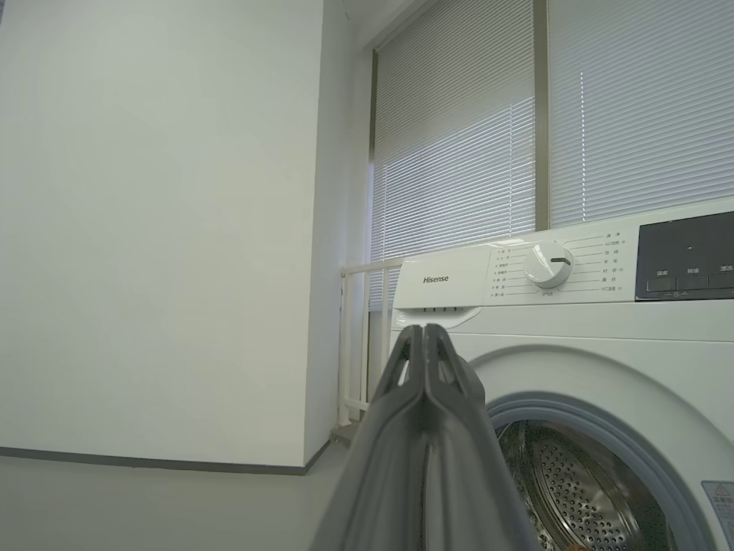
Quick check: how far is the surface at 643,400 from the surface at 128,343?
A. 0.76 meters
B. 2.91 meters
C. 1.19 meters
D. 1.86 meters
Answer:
D
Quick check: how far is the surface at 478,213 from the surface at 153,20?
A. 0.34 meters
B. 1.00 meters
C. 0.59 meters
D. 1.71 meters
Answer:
D
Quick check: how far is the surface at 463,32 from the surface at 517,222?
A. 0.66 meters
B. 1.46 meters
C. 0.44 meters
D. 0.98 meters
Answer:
D
